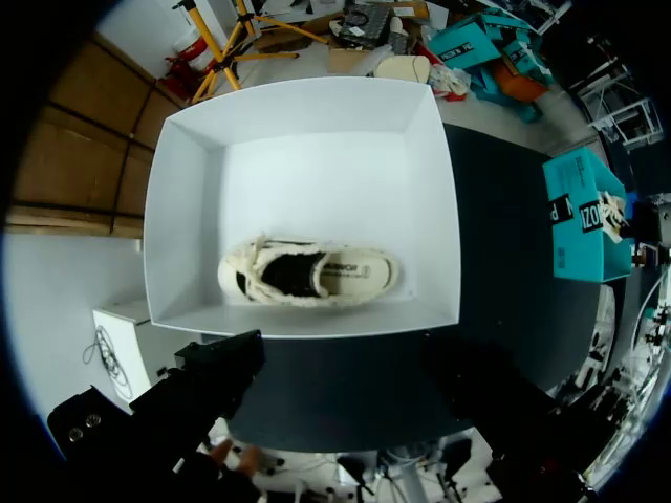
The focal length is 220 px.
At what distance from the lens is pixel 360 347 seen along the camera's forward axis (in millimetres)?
345

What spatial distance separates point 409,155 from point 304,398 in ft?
1.526

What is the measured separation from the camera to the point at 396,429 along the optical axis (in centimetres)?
34.9

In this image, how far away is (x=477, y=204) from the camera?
34.6 centimetres

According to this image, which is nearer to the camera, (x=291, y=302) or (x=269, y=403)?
(x=291, y=302)

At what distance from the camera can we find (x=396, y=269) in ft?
1.001

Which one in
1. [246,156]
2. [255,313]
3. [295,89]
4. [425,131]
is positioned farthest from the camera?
[246,156]

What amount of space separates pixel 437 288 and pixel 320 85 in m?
0.295

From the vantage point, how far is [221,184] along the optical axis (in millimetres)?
336

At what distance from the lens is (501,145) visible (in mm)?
347

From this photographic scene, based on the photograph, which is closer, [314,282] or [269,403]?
[314,282]

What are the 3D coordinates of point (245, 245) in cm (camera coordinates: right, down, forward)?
(-13.0, -1.6, 28.1)

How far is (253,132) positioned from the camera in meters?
0.309

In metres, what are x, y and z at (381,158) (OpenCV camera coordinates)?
(0.066, -0.164, 0.340)

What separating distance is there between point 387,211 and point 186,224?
12.87 inches

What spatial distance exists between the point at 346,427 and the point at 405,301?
0.284m

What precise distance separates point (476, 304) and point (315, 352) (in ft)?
0.987

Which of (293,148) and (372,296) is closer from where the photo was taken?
(372,296)

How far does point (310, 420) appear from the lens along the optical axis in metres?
0.346

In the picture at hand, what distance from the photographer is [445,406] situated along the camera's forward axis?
0.350 meters

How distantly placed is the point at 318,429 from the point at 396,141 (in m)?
0.565

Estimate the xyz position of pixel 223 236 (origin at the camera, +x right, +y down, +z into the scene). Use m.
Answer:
(-0.200, -0.036, 0.337)

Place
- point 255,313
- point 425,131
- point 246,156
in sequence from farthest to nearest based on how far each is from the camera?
point 246,156
point 255,313
point 425,131
